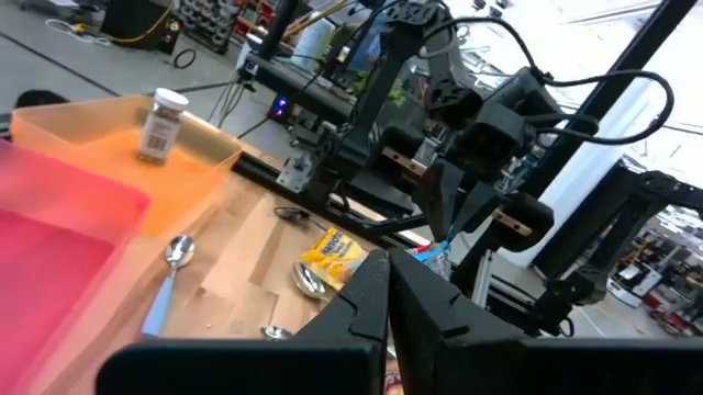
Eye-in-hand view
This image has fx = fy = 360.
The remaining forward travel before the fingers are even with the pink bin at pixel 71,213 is 24cm.
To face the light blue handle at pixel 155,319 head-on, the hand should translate 19cm left and 15cm down.
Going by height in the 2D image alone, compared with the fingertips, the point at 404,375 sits lower.
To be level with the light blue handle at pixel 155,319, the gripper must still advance 16cm.
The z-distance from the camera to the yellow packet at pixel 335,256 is 53cm.
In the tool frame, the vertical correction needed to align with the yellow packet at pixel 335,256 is 20cm down.
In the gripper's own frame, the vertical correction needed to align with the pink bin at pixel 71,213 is 8cm down.
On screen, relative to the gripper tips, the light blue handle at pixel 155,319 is lower.
